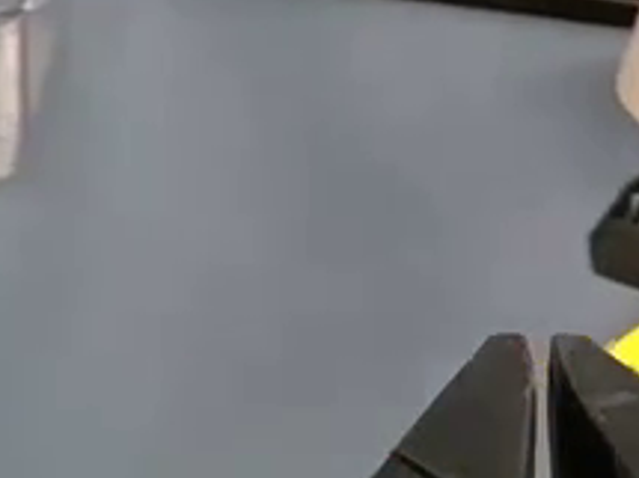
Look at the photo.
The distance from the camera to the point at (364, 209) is 47.4 centimetres.
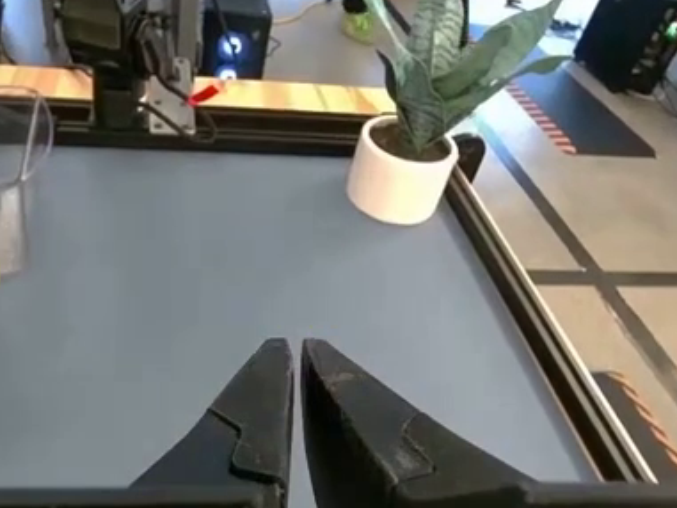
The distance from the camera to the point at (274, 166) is 64.5 centimetres.
